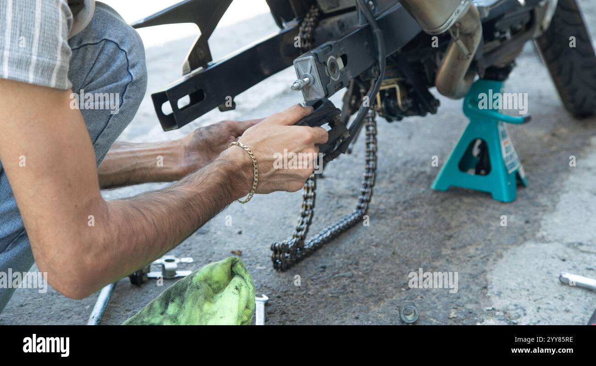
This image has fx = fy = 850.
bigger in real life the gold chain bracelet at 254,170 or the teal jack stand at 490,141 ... The teal jack stand
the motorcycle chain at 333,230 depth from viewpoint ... 1.59 m
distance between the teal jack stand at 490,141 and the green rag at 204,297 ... 0.79 m
